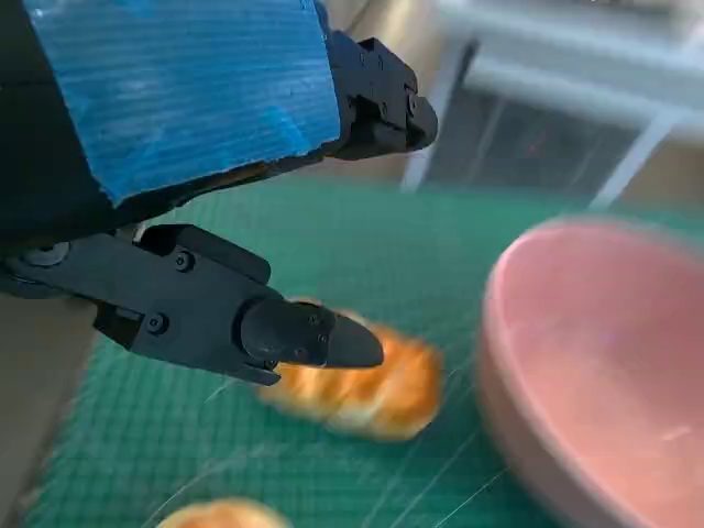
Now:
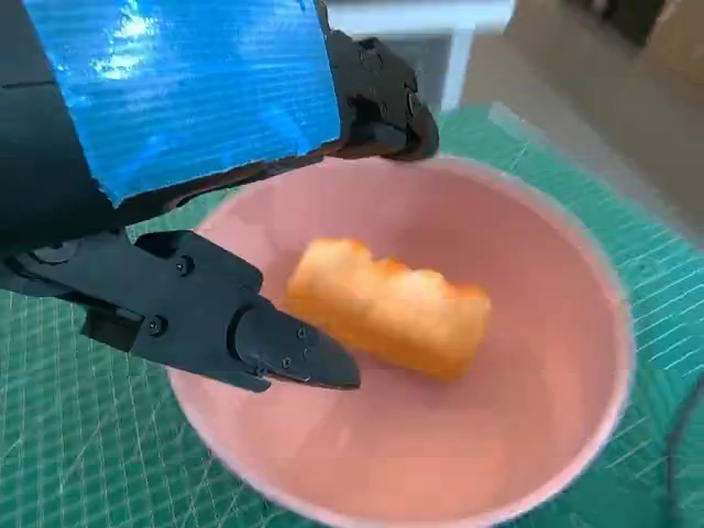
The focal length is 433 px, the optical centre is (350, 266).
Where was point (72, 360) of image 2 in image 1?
[322, 290]
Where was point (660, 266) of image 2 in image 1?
out of view
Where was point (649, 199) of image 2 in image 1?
out of view
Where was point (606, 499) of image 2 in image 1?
out of view
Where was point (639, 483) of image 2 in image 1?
out of view
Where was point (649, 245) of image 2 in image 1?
out of view
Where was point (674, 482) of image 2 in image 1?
out of view
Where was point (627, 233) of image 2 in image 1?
out of view
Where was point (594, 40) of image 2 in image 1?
out of view
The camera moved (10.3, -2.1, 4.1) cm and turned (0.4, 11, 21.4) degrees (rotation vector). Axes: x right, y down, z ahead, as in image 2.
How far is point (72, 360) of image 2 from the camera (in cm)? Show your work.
Match in image 1: (322, 290)
Lens distortion: small
With the camera's turn undone = (322, 290) rotated by (-0.4, -11, -21.4) degrees = (250, 318)
Disparity in x = 250 − 72 = 178 px
Pixels from centre = 250 − 350 = -100 px
Depth = (focal length × move right − pixels from centre × move ahead) / disparity = (433 × 10.3 − (-100) × 4.1) / 178 = (4459.9 − (-410)) / 178 = 4869.9 / 178 = 27.4 cm
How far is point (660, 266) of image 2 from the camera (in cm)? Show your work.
Match in image 1: out of view, so can't triangulate
Estimated depth ≈ 32.8 cm
